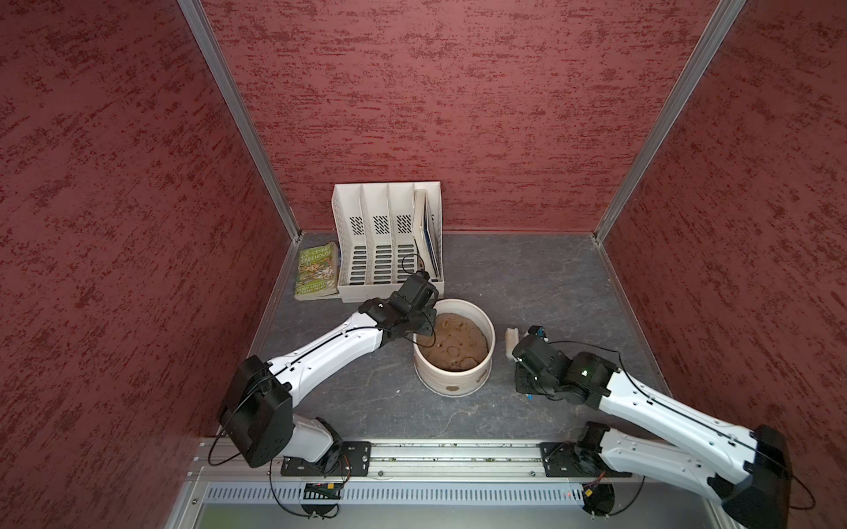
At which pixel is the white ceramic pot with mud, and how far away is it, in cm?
(455, 361), 80.0 cm
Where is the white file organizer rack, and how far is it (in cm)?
(391, 232), 113.9 cm
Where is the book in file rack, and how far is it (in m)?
(426, 236), 0.920 m
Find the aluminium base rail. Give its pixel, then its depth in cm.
(389, 460), 76.9 cm
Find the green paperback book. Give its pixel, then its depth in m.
(316, 277), 1.049 m
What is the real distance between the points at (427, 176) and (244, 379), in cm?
82.2
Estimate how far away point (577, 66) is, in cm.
81.3
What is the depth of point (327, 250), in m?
1.115
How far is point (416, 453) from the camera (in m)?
0.771
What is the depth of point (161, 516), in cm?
67.2
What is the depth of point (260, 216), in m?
1.045
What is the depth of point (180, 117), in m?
0.705
